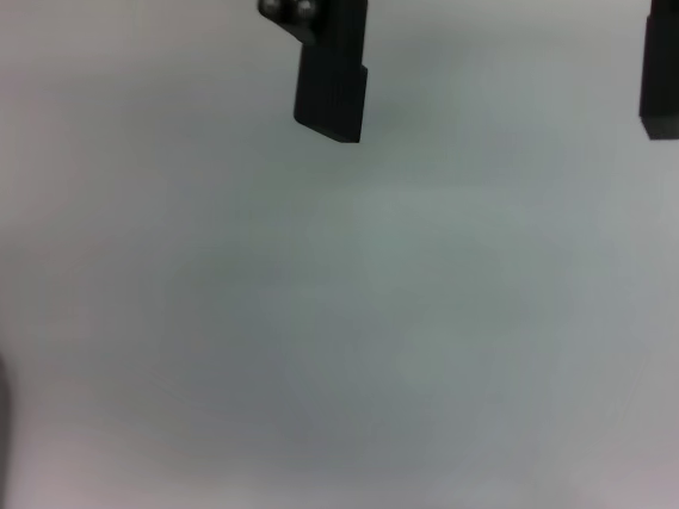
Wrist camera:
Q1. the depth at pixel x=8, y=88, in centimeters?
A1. ~30.8 cm

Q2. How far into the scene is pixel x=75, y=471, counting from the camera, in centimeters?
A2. ~22.6 cm

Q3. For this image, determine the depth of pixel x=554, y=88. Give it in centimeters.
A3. ~29.1 cm

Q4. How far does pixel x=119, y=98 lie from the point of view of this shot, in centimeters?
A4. ~30.2 cm

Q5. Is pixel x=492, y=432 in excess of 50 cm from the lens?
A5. no

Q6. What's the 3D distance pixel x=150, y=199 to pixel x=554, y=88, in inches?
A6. ~6.4 in

